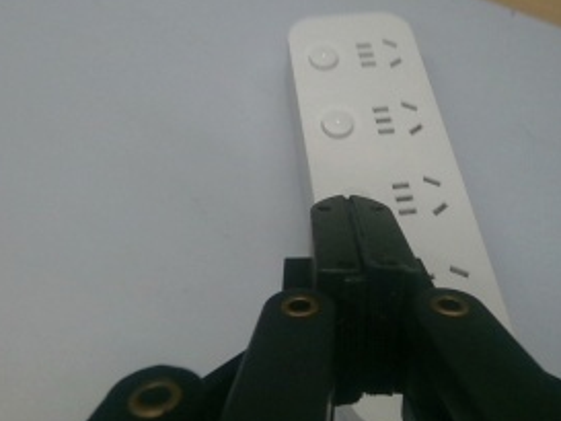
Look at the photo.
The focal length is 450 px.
**Find the distance between the point at x=48, y=251 and the camera. (in mm)**
220

**distance camera the point at x=23, y=239
(in mm)**
223

**what is distance of the point at x=83, y=200 to the camera
(in mm)**
232

**How far is the point at x=475, y=134 from me, looking through this camera (mm)?**
252

